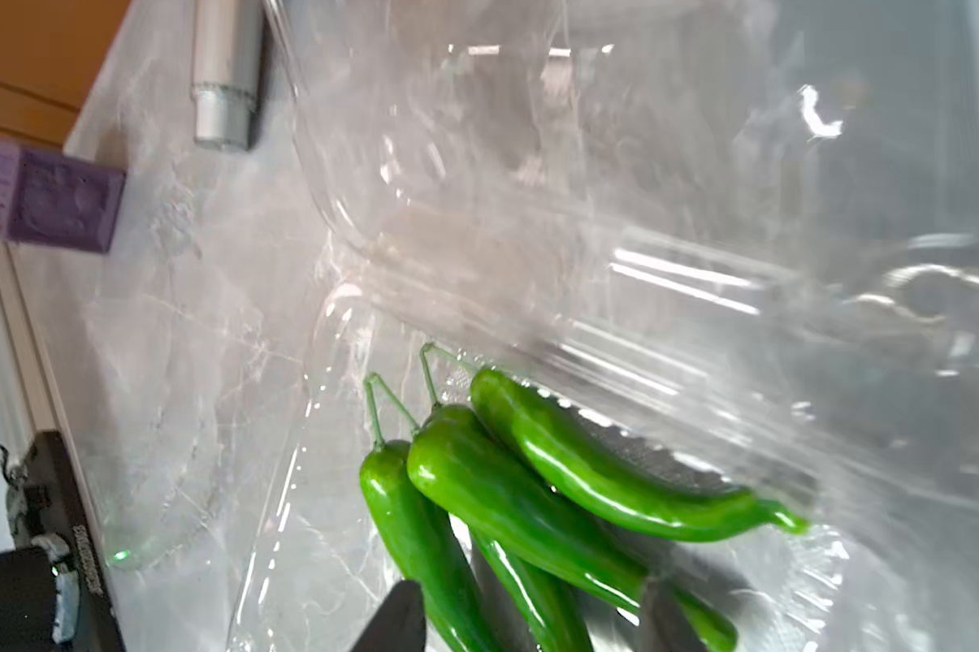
- How big is the gap between the gripper tips and the pepper at (530, 423)?
- Distance is 7.4 centimetres.
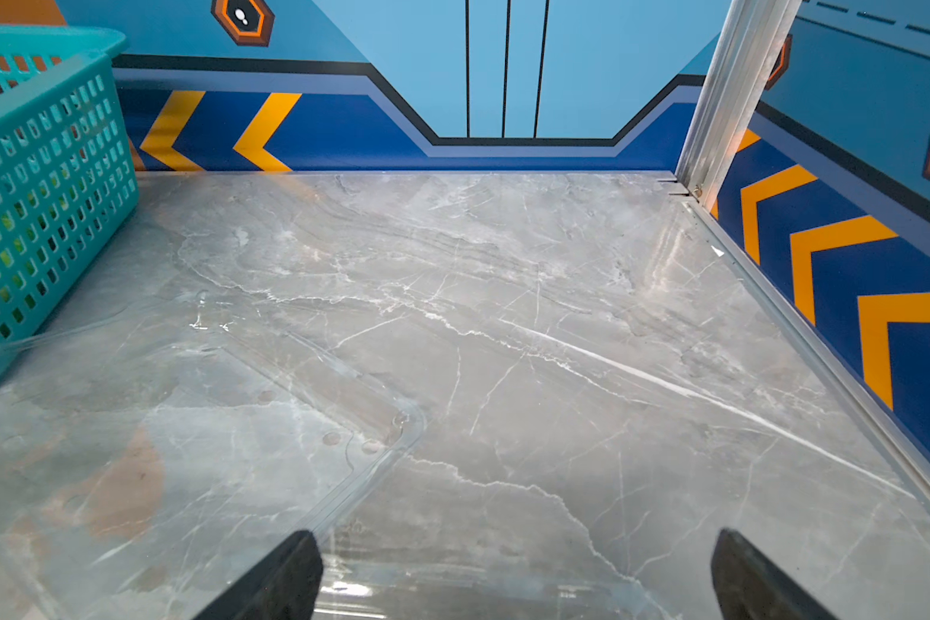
- How big is the gap between the gripper tips and the teal basket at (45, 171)?
- Distance is 31.8 centimetres.
